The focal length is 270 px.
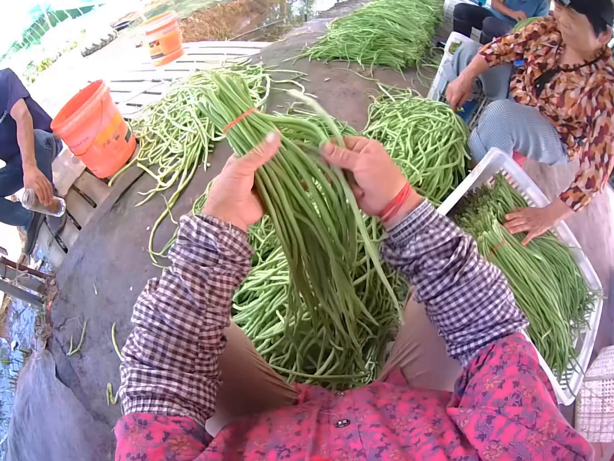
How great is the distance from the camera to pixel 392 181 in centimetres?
28.1

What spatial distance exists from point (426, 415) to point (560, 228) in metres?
0.72

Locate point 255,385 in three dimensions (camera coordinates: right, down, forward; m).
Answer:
(-0.073, 0.217, 0.329)

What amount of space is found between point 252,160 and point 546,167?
63.18 inches

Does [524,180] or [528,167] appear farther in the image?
[528,167]

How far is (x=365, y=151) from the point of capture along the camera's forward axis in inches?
11.69

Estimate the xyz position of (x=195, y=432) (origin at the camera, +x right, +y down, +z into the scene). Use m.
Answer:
(-0.097, 0.174, 0.170)

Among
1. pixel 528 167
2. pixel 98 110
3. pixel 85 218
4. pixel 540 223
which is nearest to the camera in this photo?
pixel 540 223

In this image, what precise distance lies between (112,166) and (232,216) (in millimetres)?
1061

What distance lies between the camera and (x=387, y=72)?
1222mm

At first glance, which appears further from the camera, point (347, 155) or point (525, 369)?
point (347, 155)

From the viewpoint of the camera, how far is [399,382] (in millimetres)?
356

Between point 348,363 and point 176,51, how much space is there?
2.11m

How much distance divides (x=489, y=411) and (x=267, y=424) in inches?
8.85

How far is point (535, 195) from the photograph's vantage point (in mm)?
562

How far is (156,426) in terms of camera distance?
14.3 centimetres

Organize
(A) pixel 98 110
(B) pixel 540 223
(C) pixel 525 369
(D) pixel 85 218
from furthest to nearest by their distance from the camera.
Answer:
(D) pixel 85 218 → (A) pixel 98 110 → (B) pixel 540 223 → (C) pixel 525 369

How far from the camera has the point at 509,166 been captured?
59.5 centimetres

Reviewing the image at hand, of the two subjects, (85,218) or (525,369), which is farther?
(85,218)

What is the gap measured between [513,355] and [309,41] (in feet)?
5.87

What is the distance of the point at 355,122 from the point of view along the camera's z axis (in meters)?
1.05

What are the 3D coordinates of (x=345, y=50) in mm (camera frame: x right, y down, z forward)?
(205, -982, 1219)

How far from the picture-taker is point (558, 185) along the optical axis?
42.97 inches
